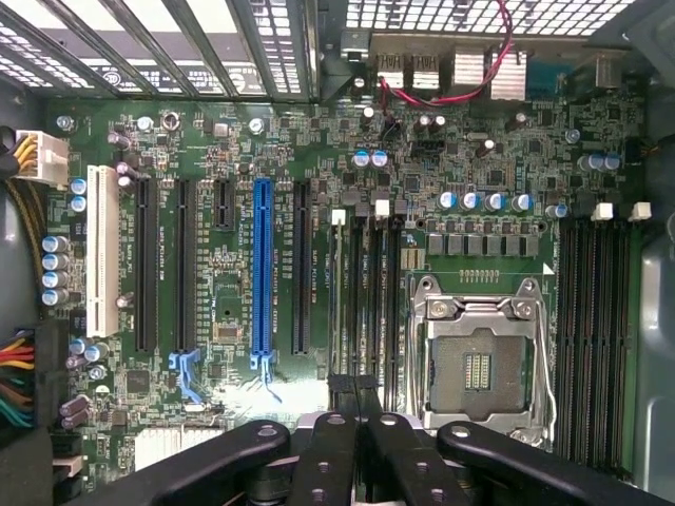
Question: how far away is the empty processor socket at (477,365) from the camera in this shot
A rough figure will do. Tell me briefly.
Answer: Around 23cm.

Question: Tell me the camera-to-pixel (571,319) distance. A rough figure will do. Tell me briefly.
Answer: 23cm, roughly.

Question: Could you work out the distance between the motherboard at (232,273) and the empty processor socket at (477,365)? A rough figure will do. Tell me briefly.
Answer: ~14cm

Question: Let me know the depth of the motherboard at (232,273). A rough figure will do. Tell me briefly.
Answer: 22cm, roughly.

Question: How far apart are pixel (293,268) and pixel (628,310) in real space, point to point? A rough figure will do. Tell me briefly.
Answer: 19cm or so.

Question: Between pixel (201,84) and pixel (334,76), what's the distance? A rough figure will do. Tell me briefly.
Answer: It's about 7cm.

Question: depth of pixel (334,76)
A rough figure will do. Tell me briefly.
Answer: 22cm or so.

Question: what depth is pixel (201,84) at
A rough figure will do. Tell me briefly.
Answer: Depth: 20cm.

